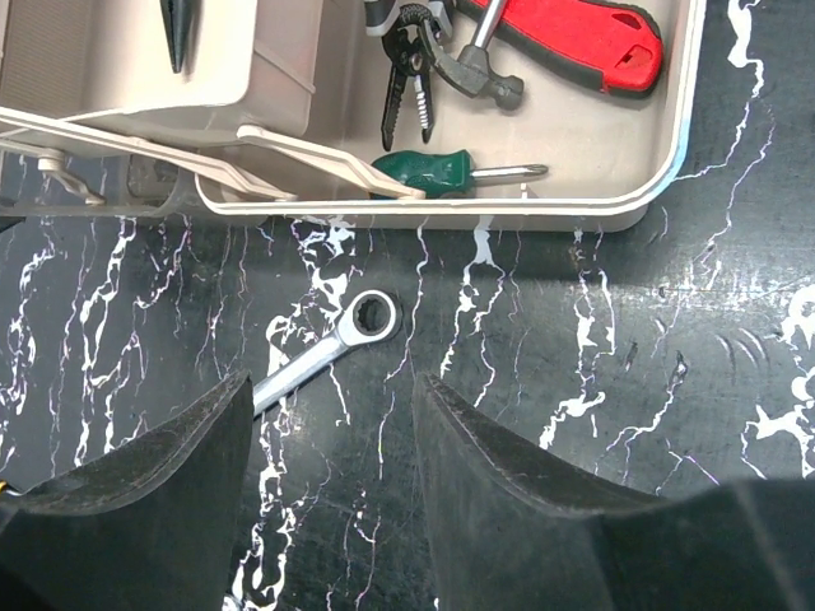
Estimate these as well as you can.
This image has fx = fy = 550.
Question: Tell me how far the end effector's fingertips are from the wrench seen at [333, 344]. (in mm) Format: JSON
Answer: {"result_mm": 205}

